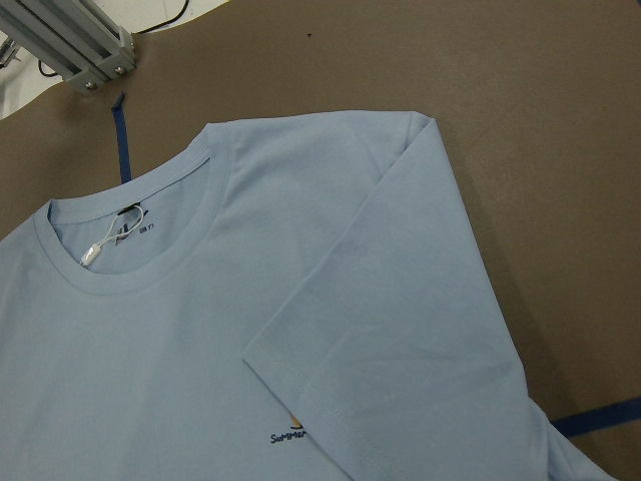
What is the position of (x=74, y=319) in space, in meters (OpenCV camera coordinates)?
(-0.194, 0.063, 0.363)

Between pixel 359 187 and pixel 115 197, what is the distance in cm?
20.9

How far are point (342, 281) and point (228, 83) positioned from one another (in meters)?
0.201

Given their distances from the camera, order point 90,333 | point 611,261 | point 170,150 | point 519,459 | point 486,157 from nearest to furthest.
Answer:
point 519,459, point 611,261, point 486,157, point 90,333, point 170,150

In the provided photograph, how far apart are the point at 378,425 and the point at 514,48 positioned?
263 mm

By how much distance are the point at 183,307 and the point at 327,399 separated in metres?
0.126

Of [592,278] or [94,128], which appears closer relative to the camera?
[592,278]

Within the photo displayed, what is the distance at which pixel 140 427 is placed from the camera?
31.8 cm

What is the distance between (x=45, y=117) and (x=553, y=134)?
44.4 cm

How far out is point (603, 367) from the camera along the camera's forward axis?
0.802 feet

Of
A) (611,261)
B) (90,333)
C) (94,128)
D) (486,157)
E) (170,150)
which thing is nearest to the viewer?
(611,261)

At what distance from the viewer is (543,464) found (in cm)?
22.6

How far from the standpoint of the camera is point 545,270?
26.8 centimetres

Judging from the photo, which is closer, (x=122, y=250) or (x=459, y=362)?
(x=459, y=362)

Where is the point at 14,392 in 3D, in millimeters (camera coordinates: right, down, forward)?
(-241, 120, 361)

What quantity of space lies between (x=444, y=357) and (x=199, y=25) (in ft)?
1.157

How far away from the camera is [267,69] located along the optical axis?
0.379 metres

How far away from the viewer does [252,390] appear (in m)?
0.301

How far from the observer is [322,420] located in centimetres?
27.8

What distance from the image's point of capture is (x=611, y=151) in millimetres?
277

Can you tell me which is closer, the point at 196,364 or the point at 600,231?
the point at 600,231

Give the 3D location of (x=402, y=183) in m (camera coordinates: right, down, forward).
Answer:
(0.053, -0.036, 0.305)

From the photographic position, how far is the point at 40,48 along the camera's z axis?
0.380 meters
